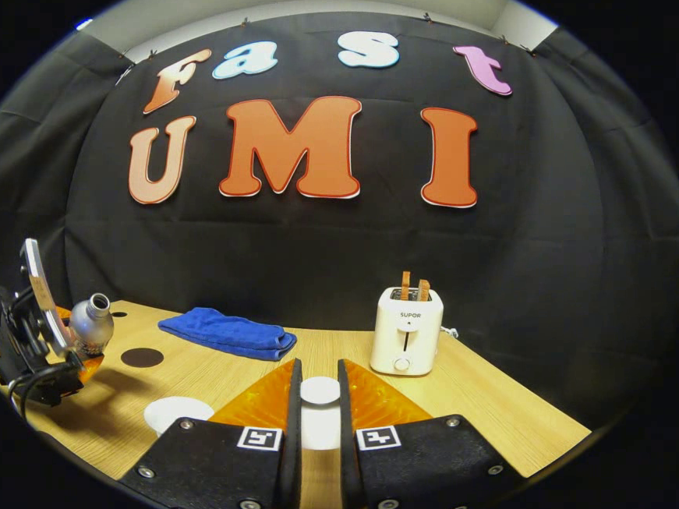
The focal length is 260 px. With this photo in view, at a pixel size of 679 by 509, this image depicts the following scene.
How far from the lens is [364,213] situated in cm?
56.8

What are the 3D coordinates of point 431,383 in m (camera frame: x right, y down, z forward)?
(0.161, 0.246, 0.351)

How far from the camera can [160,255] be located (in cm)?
59.4

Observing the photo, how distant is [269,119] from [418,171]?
0.40 meters

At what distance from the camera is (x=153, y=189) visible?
1.840ft

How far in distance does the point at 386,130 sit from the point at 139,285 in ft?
2.90

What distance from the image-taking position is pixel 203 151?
1.796ft

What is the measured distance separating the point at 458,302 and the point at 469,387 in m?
0.29

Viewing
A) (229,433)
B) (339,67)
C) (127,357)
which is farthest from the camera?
(339,67)

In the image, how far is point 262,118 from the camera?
540mm

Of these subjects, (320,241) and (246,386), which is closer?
(246,386)

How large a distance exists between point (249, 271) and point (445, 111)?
693 millimetres

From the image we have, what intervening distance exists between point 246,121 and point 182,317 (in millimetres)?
608

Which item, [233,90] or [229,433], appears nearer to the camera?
[229,433]

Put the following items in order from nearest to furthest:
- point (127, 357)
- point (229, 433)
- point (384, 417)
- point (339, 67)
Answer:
point (229, 433)
point (384, 417)
point (127, 357)
point (339, 67)

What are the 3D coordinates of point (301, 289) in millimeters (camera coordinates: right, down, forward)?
(-94, 99, 608)

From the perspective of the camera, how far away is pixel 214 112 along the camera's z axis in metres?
0.53

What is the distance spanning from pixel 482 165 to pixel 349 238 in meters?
0.40

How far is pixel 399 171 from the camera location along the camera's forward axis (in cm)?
54.3

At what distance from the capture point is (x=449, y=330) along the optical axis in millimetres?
590

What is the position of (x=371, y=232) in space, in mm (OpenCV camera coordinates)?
(74, -57, 574)

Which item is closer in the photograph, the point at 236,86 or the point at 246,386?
the point at 246,386

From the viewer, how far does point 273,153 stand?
1.818 ft
